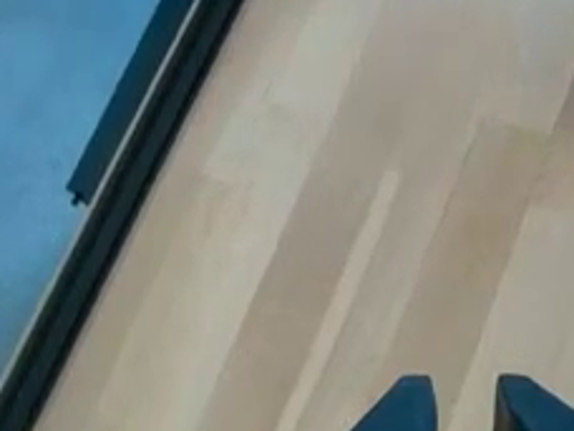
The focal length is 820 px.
Question: What's the distance to the spot at x=467, y=167 from the camera position?
Answer: 0.514 metres

Question: Compute the depth of the spot at x=285, y=212 in camera coordinates.
Answer: 0.533 metres

Question: Find the distance between the spot at x=348, y=172 and the camera.
Answer: 0.533 metres

Question: How far is the spot at x=310, y=71 from me, looking through this camera?
Answer: 0.570 metres

Question: I'm wondering how far the spot at x=127, y=177 is from the spot at x=348, y=172.
Answer: 0.146 metres

Question: From this vantage point, how far off is the spot at x=562, y=205?
Answer: 0.489 metres

